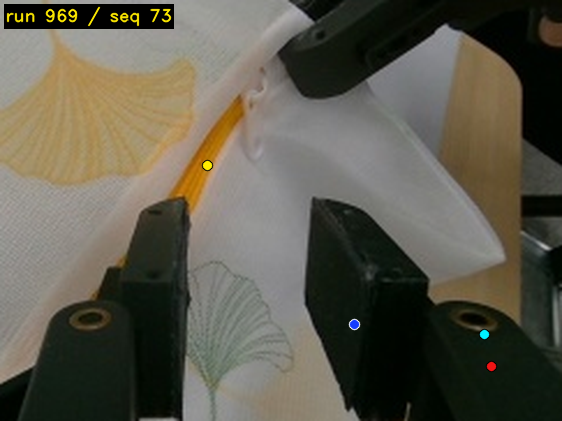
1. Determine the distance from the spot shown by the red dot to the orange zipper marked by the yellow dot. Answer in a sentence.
The straight-line distance between the spot shown by the red dot and the orange zipper marked by the yellow dot is 129 mm.
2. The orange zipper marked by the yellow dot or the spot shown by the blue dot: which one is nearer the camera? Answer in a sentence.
Comparing how far the orange zipper marked by the yellow dot and the spot shown by the blue dot are from the camera, the nearer is the spot shown by the blue dot.
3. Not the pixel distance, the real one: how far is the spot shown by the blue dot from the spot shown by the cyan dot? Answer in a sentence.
The direct distance between the spot shown by the blue dot and the spot shown by the cyan dot works out to 18 mm.
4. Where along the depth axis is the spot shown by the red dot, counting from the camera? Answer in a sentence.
The spot shown by the red dot is at a depth of 66 mm.
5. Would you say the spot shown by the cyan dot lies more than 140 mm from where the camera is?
No
